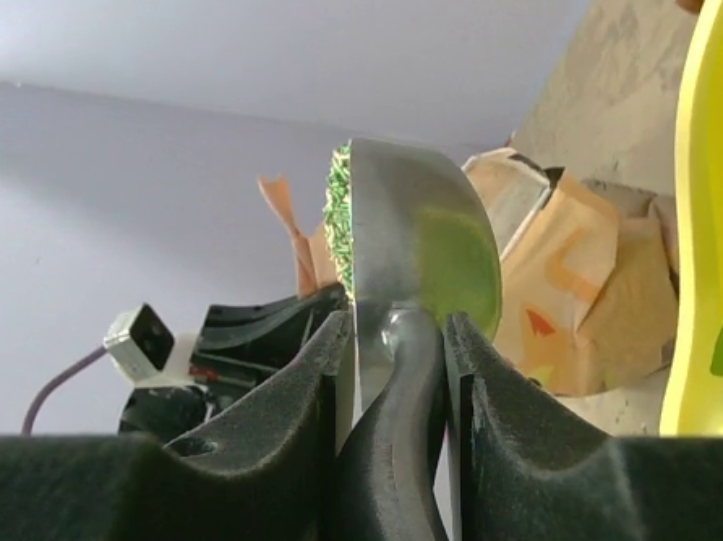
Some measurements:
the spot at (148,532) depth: 40 millimeters
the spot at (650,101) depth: 524 millimeters
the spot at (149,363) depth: 465 millimeters
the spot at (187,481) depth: 44 millimeters
